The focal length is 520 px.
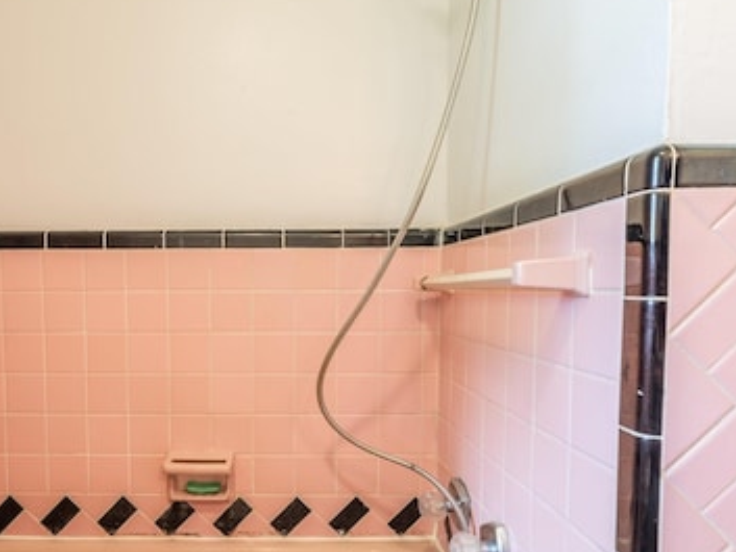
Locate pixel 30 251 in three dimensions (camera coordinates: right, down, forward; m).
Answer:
(-0.76, -0.05, 1.04)

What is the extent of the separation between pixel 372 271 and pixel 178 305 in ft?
1.44

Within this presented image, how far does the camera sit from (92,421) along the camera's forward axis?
1086 mm

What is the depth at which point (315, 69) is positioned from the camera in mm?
1148

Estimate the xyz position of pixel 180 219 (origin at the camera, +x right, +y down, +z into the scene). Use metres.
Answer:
(-0.43, -0.13, 1.12)

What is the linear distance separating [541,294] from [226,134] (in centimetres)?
73

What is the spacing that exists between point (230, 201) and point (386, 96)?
0.42 metres

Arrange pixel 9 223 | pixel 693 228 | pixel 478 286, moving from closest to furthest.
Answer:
pixel 693 228 < pixel 478 286 < pixel 9 223

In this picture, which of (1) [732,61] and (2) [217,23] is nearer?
(1) [732,61]

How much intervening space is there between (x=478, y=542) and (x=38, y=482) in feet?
3.02

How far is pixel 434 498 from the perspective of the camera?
122cm

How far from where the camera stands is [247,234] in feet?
3.72

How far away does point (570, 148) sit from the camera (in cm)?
72

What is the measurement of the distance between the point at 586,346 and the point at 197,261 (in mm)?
772

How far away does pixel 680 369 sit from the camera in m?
0.57

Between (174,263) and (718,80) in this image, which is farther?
(174,263)

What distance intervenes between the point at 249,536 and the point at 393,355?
520 millimetres

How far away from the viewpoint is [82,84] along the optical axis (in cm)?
104

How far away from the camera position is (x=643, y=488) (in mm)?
581

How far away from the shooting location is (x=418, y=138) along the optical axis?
3.96 ft

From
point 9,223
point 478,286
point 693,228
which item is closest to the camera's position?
point 693,228

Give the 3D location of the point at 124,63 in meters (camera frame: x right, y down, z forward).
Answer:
(-0.55, -0.48, 1.06)

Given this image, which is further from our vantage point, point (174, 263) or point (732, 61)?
point (174, 263)
